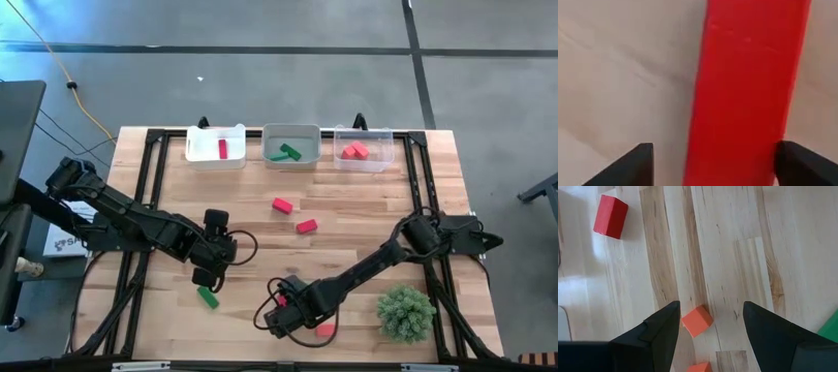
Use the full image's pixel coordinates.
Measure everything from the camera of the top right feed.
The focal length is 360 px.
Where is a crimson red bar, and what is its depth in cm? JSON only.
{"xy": [749, 105], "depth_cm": 10.6}
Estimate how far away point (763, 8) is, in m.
0.099
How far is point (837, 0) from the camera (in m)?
0.108
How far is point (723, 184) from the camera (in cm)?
11.3
